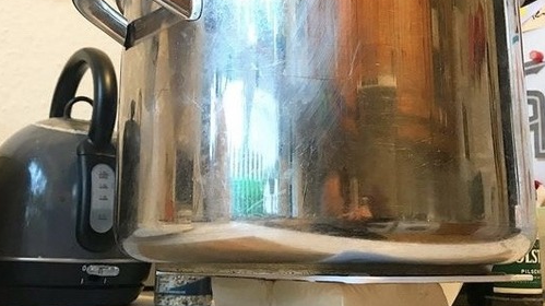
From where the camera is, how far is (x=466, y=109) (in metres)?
0.48

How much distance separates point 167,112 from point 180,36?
5cm

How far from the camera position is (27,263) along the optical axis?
73cm

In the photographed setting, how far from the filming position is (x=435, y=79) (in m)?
0.47

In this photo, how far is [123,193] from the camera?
1.77 ft

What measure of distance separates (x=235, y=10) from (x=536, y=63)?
2.88 feet

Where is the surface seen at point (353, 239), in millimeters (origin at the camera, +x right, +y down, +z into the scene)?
(47, 50, 436)

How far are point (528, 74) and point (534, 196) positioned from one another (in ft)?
2.51

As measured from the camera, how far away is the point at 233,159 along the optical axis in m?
0.46

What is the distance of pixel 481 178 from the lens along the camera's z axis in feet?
1.55

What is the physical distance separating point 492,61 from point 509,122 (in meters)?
0.04

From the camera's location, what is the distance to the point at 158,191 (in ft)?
1.63

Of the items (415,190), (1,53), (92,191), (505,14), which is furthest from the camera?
(1,53)

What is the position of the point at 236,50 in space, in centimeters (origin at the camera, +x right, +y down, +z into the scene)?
(-2, -6, 47)

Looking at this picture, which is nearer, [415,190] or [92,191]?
[415,190]

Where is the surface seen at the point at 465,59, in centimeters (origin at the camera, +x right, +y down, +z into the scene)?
(12, -6, 48)

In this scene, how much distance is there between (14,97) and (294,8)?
25.1 inches

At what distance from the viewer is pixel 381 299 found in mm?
495

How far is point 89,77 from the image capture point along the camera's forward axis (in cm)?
106

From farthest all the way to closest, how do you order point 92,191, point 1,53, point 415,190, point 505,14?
point 1,53 → point 92,191 → point 505,14 → point 415,190

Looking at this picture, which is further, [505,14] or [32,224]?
[32,224]

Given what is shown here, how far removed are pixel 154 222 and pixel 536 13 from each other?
3.07 feet

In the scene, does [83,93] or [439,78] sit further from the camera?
[83,93]
